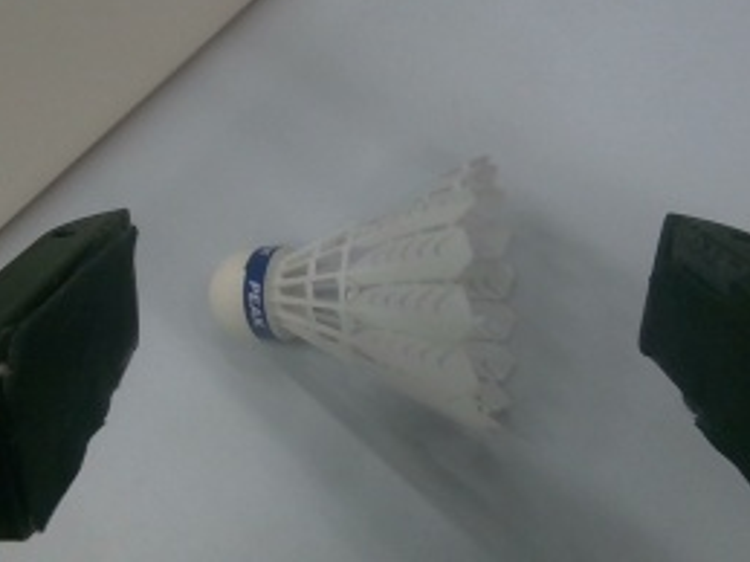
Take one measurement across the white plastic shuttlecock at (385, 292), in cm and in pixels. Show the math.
Real size: about 8.4 cm
Opposite edges: (212, 292), (508, 292)
Apparent size = 508 - 212 = 296 px
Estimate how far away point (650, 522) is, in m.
0.153
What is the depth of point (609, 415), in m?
0.164
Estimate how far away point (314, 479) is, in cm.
16.6
